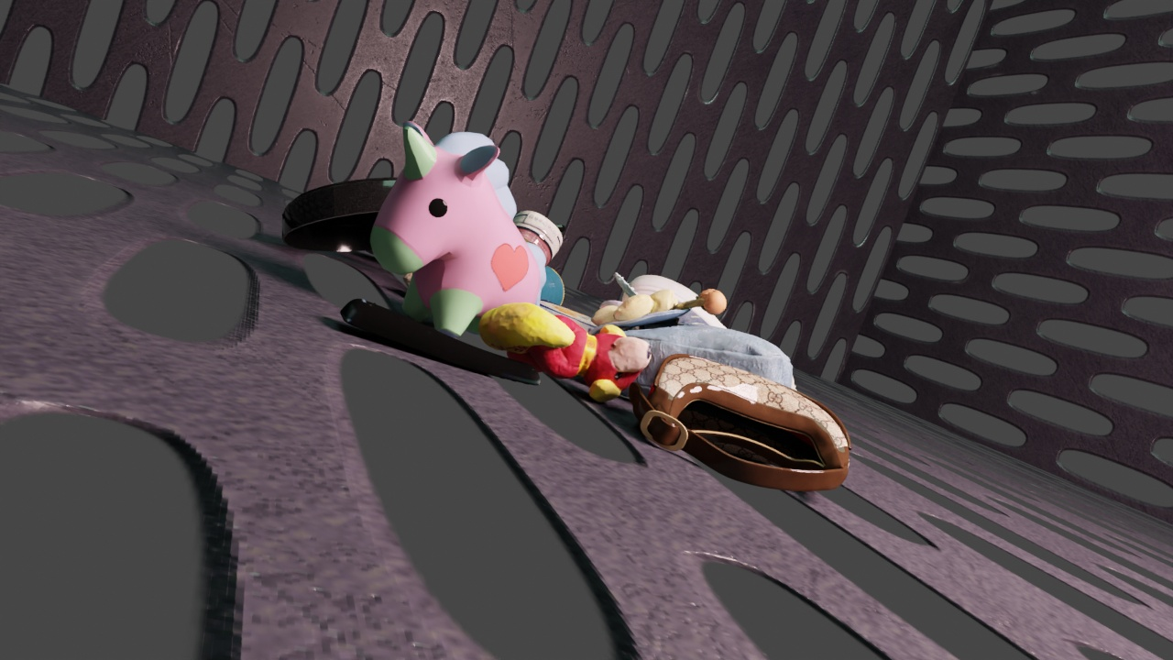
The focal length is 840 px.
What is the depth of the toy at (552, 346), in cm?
68.0
